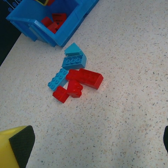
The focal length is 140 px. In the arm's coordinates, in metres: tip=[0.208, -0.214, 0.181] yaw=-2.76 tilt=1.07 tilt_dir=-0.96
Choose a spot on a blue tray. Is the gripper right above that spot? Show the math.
Blue tray: pixel (74, 24)
Going straight down, the gripper lands at: (138, 153)
Offset right in the picture ~ -0.140 m
Offset up in the picture ~ 0.366 m
Picture right, in the arm's axes = (cos(yaw), sin(yaw)) = (cos(-2.76), sin(-2.76)) = (-0.928, -0.372)
Picture up, in the arm's axes = (-sin(yaw), cos(yaw)) = (0.372, -0.928)
Move = offset right * picture right + offset up * picture up = -0.140 * (-0.928, -0.372) + 0.366 * (0.372, -0.928) = (0.266, -0.288) m
Target = tip + move = (0.208, -0.214) + (0.266, -0.288) = (0.474, -0.502) m
Length of the move = sqrt(0.266**2 + (-0.288)**2) = 0.392 m
Lined up (within 0.02 m)? 0.392 >= 0.02, so no
